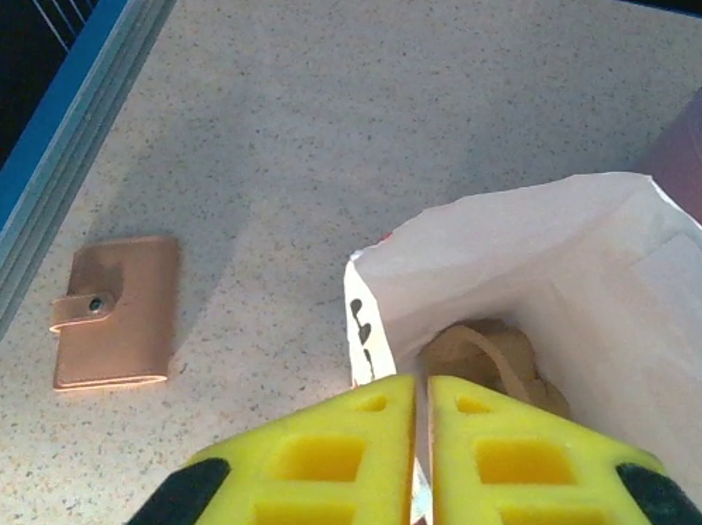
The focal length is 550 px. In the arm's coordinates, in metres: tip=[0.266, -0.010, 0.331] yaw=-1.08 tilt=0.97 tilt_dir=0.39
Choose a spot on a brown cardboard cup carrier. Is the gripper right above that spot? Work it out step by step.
Brown cardboard cup carrier: at (485, 359)
Where the gripper would land: (358, 469)
Gap right in the image ≈ 0.072 m
Gap up in the image ≈ 0.061 m
Image right, in the arm's axes = (cos(yaw), sin(yaw)) = (cos(-1.08), sin(-1.08)) = (0.471, -0.882)
Image up, in the arm's axes = (-sin(yaw), cos(yaw)) = (0.882, 0.471)
Move = gap right × image right + gap up × image up = 0.072 × (0.471, -0.882) + 0.061 × (0.882, 0.471) = (0.088, -0.035) m
Target = tip + move = (0.266, -0.010) + (0.088, -0.035) = (0.354, -0.045) m
Length of the move = √(0.088² + (-0.035)²) = 0.095 m
Lined up (within 0.02 m)? 0.095 ≥ 0.02, so no
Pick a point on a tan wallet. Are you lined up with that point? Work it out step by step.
Tan wallet: at (116, 310)
Where the gripper would land: (358, 469)
Gap right in the image ≈ -0.178 m
Gap up in the image ≈ 0.098 m
Image right, in the arm's axes = (cos(yaw), sin(yaw)) = (cos(-1.08), sin(-1.08)) = (0.471, -0.882)
Image up, in the arm's axes = (-sin(yaw), cos(yaw)) = (0.882, 0.471)
Move = gap right × image right + gap up × image up = -0.178 × (0.471, -0.882) + 0.098 × (0.882, 0.471) = (0.003, 0.203) m
Target = tip + move = (0.266, -0.010) + (0.003, 0.203) = (0.269, 0.193) m
Length of the move = √(0.003² + 0.203²) = 0.203 m
Lined up (within 0.02 m)? 0.203 ≥ 0.02, so no
